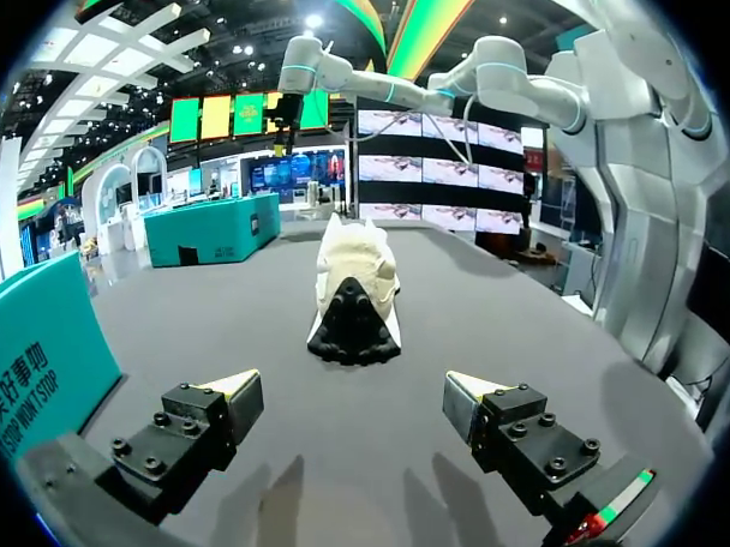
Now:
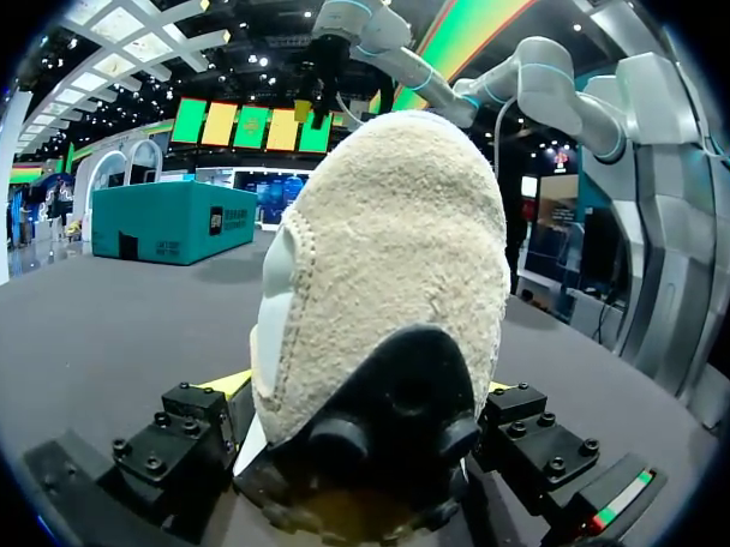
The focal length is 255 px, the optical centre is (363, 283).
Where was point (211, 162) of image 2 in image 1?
[214, 154]
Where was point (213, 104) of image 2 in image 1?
[206, 99]
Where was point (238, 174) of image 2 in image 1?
[243, 161]
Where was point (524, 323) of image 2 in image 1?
[484, 275]
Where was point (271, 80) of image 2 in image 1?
[261, 66]
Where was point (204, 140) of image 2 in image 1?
[204, 135]
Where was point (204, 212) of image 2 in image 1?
[247, 221]
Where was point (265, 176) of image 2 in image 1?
[271, 159]
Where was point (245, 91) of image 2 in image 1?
[236, 80]
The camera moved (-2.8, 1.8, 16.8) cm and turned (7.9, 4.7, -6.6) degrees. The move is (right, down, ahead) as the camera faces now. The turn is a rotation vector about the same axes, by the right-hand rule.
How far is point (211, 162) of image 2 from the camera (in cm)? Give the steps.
Same point in image 1: (214, 154)
Lens distortion: too large to triangulate
Depth by eye ≈ 481.5 cm
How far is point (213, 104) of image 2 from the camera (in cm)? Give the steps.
Same point in image 1: (206, 99)
Lens distortion: too large to triangulate
Depth by eye ≈ 418.6 cm
